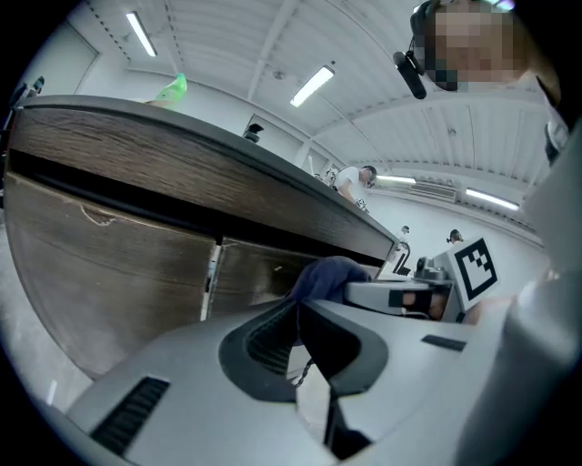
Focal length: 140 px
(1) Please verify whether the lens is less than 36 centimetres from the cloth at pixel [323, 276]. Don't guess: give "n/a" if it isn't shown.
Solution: yes
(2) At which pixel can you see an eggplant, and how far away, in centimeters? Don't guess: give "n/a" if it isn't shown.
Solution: n/a
